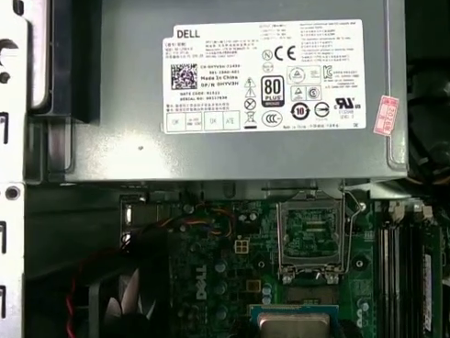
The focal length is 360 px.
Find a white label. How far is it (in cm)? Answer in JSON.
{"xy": [285, 75], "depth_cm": 13.9}
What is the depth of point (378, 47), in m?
0.14
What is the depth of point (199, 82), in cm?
13.9
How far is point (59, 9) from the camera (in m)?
0.13
